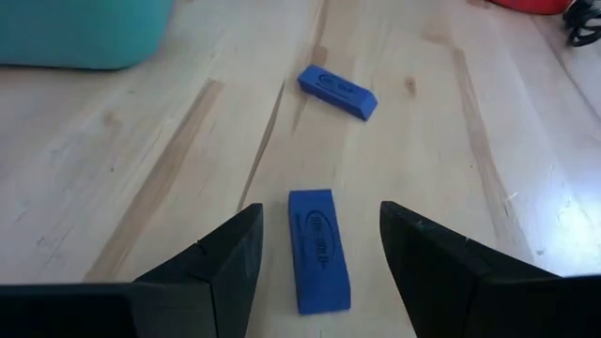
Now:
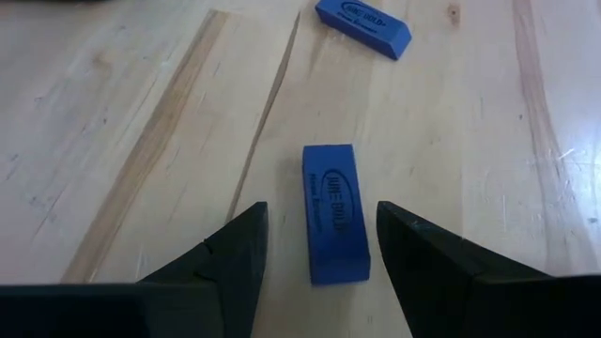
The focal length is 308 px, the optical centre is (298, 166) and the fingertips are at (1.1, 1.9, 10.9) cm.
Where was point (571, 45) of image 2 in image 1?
[506, 111]
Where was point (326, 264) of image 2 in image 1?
[312, 294]
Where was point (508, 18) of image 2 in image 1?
[455, 89]
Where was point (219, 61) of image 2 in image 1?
[215, 121]
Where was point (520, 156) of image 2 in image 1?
[474, 198]
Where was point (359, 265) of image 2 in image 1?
[341, 295]
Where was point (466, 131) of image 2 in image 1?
[427, 179]
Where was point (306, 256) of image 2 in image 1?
[293, 289]
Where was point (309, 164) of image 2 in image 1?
[294, 206]
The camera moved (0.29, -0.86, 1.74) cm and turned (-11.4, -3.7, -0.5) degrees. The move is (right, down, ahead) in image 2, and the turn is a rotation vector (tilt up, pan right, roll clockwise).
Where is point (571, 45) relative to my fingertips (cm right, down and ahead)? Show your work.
Match in image 1: (506, 111)
Lens distortion: small
Corrected for the turn = (506, 111) rotated by (11.4, 3.7, 0.5) degrees = (551, 42)
Shift in x = 551 − 571 = -20 px
Pixels from centre = 551 − 298 = 253 px
Depth = (focal length × move right − pixels from centre × move ahead) ÷ shift = (308 × 0.29 − 253 × 1.74) ÷ (-20) = (89.32 − 440.22) ÷ (-20) = -350.9 ÷ (-20) = 17.5 cm
Right of the camera ≈ 15.7 cm
Down from the camera ≈ -7.0 cm
Offset = (right, down, depth) − fingertips = (15.7, -7.0, 17.5) − (1.1, 1.9, 10.9) = (14.6, -8.9, 6.6) cm
Would closing now pinch that exact spot? no
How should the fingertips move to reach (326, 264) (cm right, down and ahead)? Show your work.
Match in image 1: (312, 294)
Lens distortion: small
Corrected for the turn = (312, 294) rotated by (11.4, 3.7, 0.5) degrees = (330, 227)
Shift in y = 227 − 264 = -37 px
Pixels from centre = 227 − 166 = 61 px
Depth = (focal length × move down − pixels from centre × move ahead) ÷ shift = (308 × (-0.86) − 61 × 1.74) ÷ (-37) = (-264.88 − 106.14) ÷ (-37) = -371.02 ÷ (-37) = 10.0 cm
Right of the camera = (x − centre x) × depth ÷ focal length = (326 − 298) × 10.0 ÷ 308 = 0.9 cm
Down from the camera = (y − centre y) × depth ÷ focal length = (264 − 166) × 10.0 ÷ 308 = 3.2 cm
Offset = (right, down, depth) − fingertips = (0.9, 3.2, 10.0) − (1.1, 1.9, 10.9) = (-0.2, 1.3, -0.9) cm
Would closing now pinch that exact spot? yes
